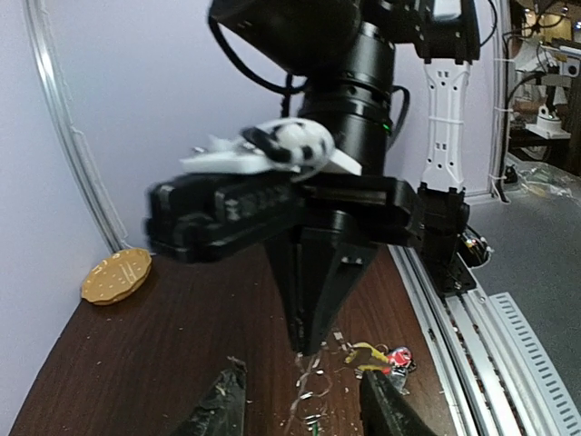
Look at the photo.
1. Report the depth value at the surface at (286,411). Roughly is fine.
13 inches
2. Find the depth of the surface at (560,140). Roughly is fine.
35 inches
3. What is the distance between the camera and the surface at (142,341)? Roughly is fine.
18 inches
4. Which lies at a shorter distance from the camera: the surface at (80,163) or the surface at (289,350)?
the surface at (289,350)
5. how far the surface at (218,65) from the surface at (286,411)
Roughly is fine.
24 inches
